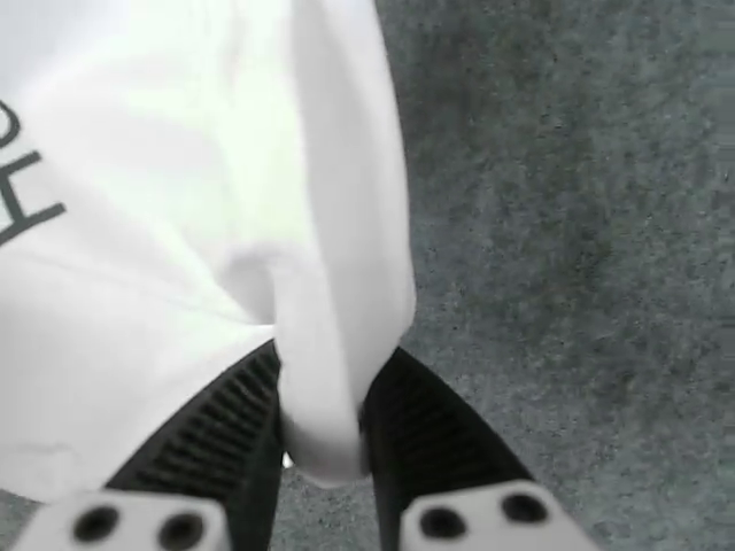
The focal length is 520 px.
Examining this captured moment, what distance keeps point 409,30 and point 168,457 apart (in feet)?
0.540

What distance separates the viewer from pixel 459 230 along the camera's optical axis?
0.207 meters

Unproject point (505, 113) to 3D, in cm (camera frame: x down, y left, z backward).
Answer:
(-5.9, -5.4, -19.5)

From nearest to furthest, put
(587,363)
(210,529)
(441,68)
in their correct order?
(210,529) → (441,68) → (587,363)

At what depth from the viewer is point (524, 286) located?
212mm

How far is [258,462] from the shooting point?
0.295ft

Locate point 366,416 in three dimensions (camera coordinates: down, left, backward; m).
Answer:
(0.030, -0.001, -0.107)

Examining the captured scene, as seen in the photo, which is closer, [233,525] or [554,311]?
[233,525]

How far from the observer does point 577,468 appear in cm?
23.3

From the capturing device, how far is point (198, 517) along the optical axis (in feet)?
0.242

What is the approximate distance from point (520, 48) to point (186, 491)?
17.9 cm

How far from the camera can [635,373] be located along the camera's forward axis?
0.220 meters

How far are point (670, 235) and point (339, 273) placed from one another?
0.155m

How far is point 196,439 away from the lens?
91mm

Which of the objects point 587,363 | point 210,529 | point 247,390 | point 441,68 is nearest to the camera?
point 210,529

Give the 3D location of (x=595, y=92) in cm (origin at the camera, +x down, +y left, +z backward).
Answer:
(-6.5, -8.6, -19.2)

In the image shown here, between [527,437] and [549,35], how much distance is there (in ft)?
0.536

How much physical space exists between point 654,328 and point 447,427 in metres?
0.157

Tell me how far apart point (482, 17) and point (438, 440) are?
0.156 metres

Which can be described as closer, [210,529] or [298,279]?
[210,529]

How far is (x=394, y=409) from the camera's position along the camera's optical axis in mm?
103

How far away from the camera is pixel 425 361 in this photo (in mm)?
223

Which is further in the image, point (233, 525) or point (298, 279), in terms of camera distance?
point (298, 279)
